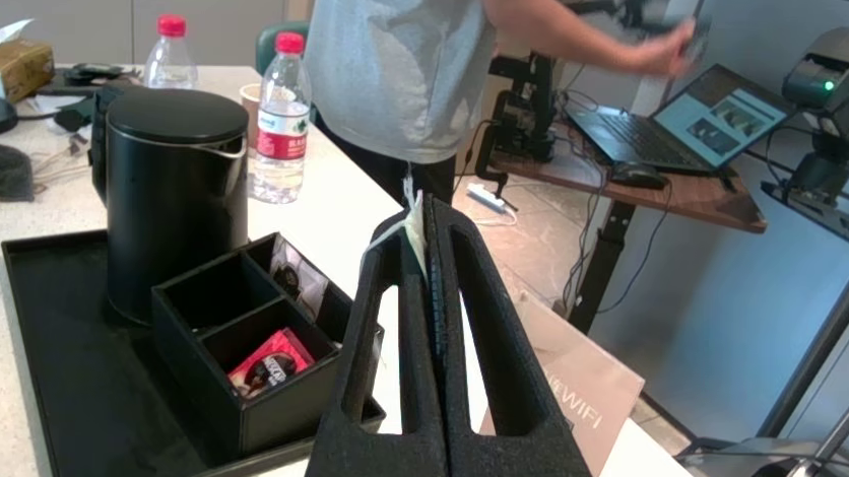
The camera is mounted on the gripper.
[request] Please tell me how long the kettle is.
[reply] 17.0 centimeters
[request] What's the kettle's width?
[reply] 11.9 centimeters
